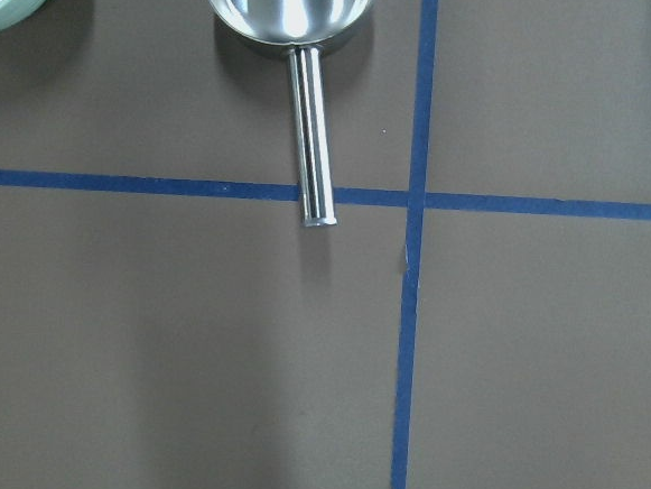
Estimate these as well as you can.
Checking: how far is the point at (x=112, y=229) from my camera right now? No need to be exact. Answer: approximately 32 cm
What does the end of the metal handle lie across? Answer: The end of the metal handle lies across a line on the flat surface.
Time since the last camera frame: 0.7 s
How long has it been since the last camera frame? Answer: It has been 0.7 s since the last camera frame.
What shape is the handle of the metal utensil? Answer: The handle is long, straight and narrow.
Let me know the depth of the scoop located at (x=294, y=1). No need to be exact. Answer: approximately 29 cm
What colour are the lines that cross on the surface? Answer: Blue
Estimate how far from the lens the point at (x=232, y=418) is. No need to be exact. Answer: approximately 33 cm
